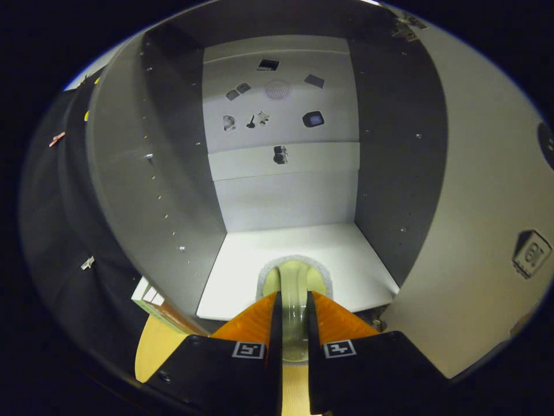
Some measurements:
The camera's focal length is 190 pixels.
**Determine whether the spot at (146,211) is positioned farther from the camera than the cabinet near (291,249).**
nope

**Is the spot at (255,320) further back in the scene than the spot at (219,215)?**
nope

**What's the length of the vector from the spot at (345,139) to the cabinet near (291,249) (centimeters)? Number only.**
30.8

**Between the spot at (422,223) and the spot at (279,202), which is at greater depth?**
spot at (279,202)

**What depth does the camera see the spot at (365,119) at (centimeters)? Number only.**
32.1

